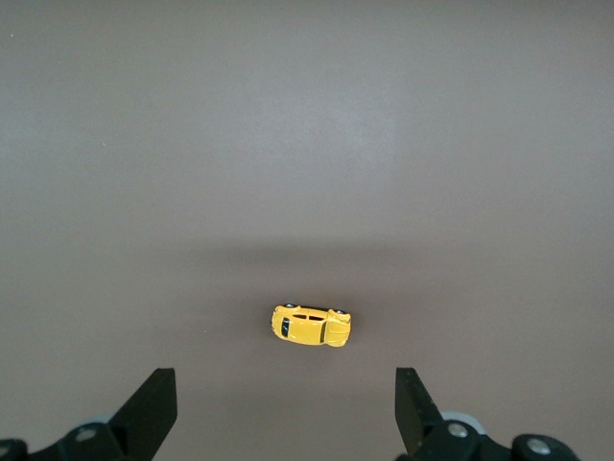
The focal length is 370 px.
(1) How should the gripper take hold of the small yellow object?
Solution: It should center the object between its jaws and close gently on its two opposite sides.
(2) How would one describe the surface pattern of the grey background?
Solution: Plain and largely unpatterned
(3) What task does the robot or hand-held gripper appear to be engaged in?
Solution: Apparently approaching a toy car to grasp it
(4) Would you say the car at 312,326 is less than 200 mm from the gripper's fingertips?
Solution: No
